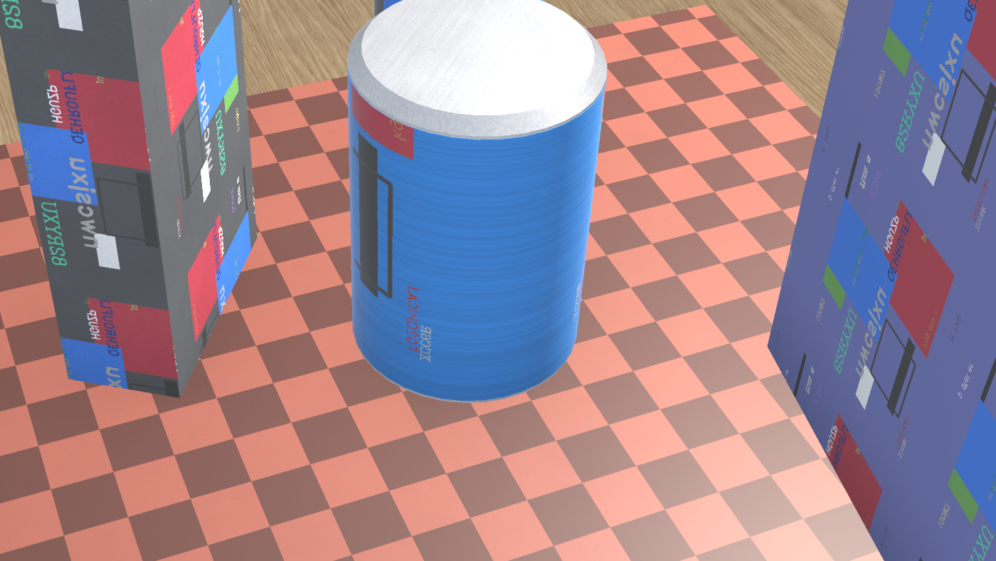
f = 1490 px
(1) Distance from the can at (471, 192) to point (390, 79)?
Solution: Close to 38 mm.
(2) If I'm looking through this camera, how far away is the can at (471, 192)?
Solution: Roughly 410 mm from the viewpoint.
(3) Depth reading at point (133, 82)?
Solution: It's roughly 387 mm from the lens.
